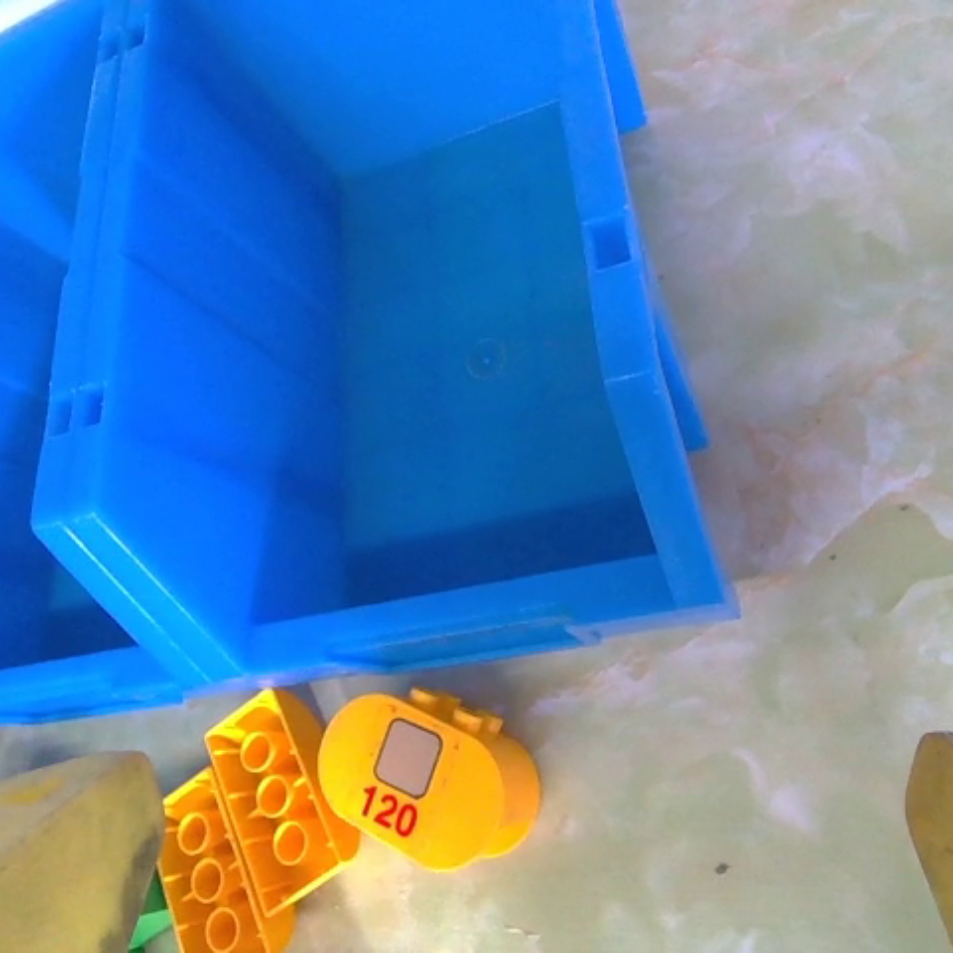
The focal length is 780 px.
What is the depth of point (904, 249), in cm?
25.0
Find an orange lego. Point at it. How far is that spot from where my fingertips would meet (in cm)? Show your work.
Where the fingertips would meet: at (532, 780), depth ~ 9.3 cm
Orange lego: at (294, 842), depth ~ 24.7 cm
Ahead = object depth - fingertip depth = 24.7 - 9.3 = 15.4 cm
Right of the fingertips ~ -7.3 cm
Down from the fingertips ~ 8.1 cm
Straight-line distance = sqrt(ahead**2 + right**2 + down**2) = sqrt(15.4**2 + (-7.3)**2 + 8.1**2) = 18.9 cm
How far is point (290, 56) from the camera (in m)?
0.288
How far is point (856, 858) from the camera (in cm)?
20.5
